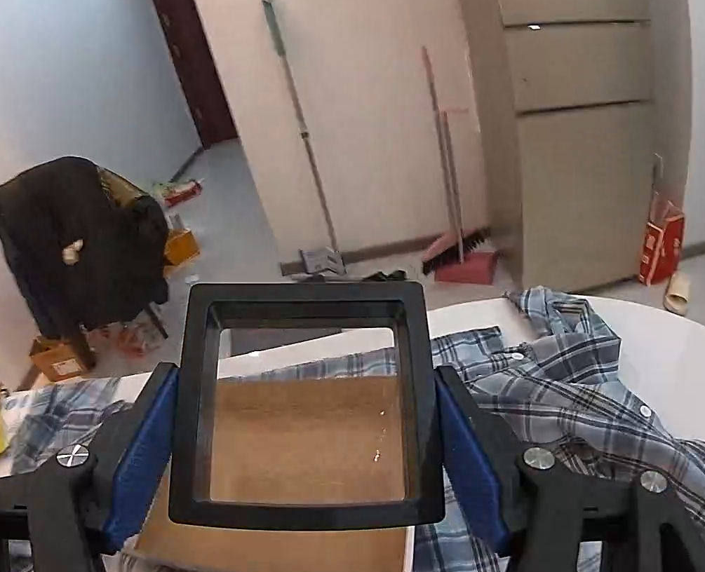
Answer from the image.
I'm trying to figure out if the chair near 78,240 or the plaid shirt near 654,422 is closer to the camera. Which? the plaid shirt
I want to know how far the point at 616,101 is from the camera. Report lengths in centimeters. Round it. ~104cm
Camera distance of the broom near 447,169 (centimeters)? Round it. ~146cm
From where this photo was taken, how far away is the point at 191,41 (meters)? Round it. ~3.55m
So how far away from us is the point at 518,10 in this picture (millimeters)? ~917mm
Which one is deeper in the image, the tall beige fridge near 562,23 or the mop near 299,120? the mop
